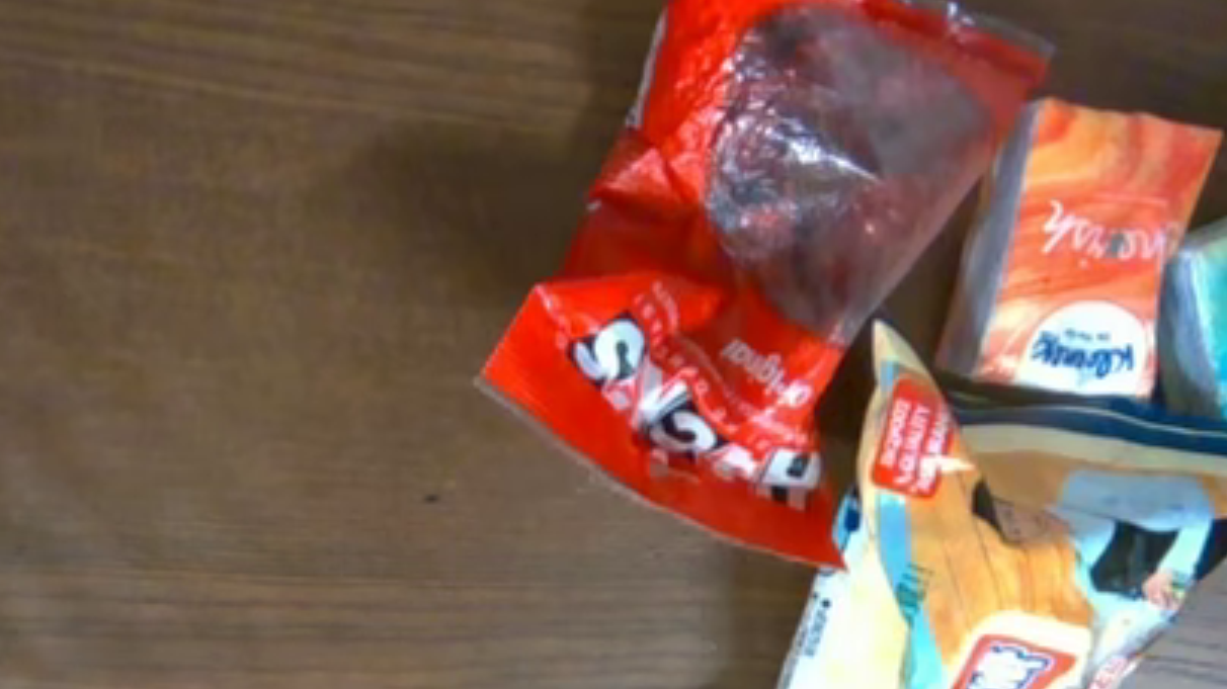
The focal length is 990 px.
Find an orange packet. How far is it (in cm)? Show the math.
Location: (1094, 183)
Endpoints: (1040, 386), (1115, 114)
Span in pixels = √((1115 − 1040)² + (386 − 114)²) = 282 px
Physical span ≈ 7.1 cm
Depth = focal length × physical span ÷ span in pixels = 990 × 7.1 ÷ 282 = 24.9 cm
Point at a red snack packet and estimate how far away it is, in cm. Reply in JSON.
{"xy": [824, 113], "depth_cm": 24.2}
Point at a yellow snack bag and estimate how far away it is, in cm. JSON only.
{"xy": [1040, 517], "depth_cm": 24.0}
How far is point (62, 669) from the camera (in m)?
0.303
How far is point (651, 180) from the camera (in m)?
0.256
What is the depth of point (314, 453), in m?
0.293
